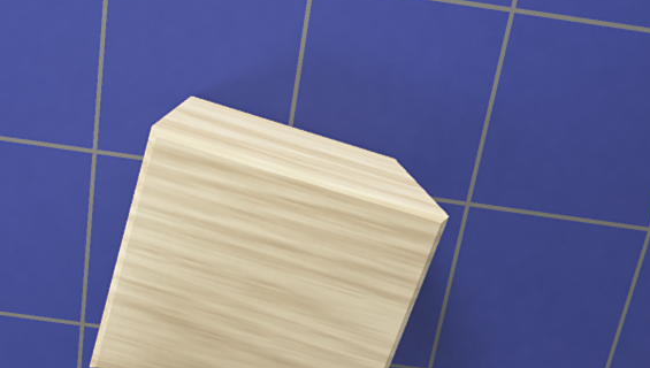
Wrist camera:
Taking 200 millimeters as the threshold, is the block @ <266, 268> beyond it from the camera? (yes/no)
no
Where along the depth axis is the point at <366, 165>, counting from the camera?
164 millimeters
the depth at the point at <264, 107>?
188 millimeters
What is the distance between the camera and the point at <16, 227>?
190 millimeters
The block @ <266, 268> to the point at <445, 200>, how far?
84 millimeters
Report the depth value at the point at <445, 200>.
199 millimeters
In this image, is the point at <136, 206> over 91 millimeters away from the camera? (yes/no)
yes
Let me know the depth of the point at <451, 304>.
206 millimeters
